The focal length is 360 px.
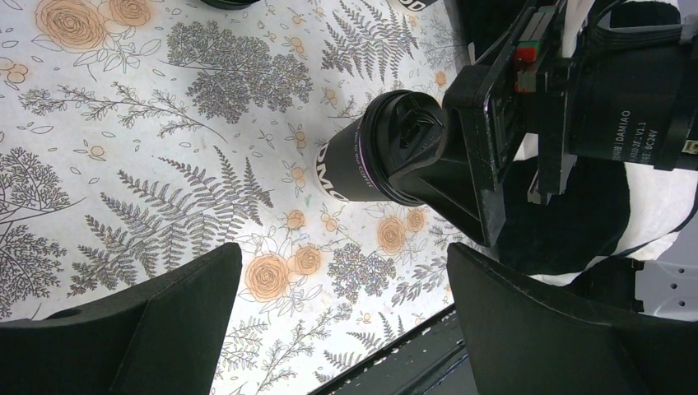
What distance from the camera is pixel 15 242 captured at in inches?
8.68

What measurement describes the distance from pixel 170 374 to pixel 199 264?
0.109 ft

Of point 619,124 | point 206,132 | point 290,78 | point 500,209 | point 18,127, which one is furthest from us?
point 290,78

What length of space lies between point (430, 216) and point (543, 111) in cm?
29.3

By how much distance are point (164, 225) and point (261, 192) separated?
8.3cm

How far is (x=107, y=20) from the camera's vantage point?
0.26 m

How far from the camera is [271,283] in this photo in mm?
311

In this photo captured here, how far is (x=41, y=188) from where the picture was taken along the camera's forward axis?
230 mm

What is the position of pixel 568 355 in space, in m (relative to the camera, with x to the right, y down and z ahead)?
(0.042, 0.030, 0.067)

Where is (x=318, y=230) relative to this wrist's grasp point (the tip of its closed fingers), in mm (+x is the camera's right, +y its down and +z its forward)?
(-29, 10, 194)

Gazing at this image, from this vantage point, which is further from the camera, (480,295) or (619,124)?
(619,124)

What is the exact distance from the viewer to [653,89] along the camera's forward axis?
13.3 cm

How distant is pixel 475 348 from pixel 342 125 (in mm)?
291

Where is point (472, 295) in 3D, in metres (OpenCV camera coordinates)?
(0.041, 0.032, 0.119)

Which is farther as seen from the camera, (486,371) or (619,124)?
(619,124)

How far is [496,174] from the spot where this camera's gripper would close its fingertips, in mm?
71

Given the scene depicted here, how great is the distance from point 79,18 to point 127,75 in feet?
0.15

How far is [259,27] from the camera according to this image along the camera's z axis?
33.1 centimetres

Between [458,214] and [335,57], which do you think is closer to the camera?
[458,214]

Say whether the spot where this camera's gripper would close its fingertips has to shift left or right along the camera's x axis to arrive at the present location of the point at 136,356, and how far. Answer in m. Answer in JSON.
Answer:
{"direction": "left", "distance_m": 0.044}

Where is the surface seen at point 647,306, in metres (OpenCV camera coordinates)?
(0.337, 0.119, 0.397)

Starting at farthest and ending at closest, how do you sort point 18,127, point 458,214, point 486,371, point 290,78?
point 290,78 → point 18,127 → point 458,214 → point 486,371

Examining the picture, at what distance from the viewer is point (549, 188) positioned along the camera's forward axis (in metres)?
0.18

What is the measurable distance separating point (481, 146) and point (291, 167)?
22.5 cm

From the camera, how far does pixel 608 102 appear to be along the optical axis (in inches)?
5.59

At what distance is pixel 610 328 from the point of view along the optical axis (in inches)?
2.25

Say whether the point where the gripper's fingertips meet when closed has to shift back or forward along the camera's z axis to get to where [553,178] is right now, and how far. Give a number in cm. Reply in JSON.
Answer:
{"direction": "forward", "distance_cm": 2.2}
